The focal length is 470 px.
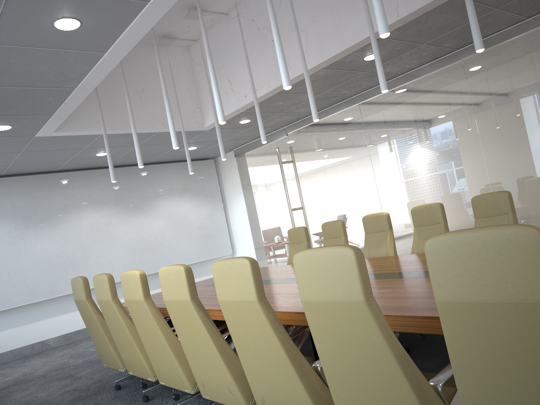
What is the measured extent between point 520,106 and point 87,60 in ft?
18.1

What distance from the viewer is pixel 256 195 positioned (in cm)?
1111

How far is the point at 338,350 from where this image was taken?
7.72ft

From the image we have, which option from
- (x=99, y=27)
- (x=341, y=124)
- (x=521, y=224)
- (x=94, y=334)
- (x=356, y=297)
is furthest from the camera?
(x=341, y=124)

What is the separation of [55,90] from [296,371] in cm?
423

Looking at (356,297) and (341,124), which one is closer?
(356,297)

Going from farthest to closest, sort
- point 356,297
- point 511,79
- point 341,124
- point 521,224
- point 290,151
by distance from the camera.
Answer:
point 290,151
point 341,124
point 511,79
point 356,297
point 521,224

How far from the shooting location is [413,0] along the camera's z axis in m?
5.04

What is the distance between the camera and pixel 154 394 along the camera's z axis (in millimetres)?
5075

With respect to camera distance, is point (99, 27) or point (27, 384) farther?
point (27, 384)

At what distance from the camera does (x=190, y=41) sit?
8.30 meters

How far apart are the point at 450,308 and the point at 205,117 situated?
7141 millimetres

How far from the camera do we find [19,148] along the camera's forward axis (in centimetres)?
735

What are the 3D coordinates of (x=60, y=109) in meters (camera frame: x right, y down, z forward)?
(-2.63, -1.17, 5.89)

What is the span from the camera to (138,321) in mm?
4233

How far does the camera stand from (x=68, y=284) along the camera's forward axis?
943 cm

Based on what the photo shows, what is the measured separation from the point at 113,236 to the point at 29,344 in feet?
8.59

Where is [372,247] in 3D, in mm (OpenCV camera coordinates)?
(1383, 611, 6338)

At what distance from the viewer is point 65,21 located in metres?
3.76

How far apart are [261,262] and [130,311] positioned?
23.3ft

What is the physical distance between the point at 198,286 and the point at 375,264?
267cm

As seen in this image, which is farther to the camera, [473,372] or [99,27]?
[99,27]

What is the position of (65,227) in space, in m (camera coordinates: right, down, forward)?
(-4.19, 0.50, 9.56)
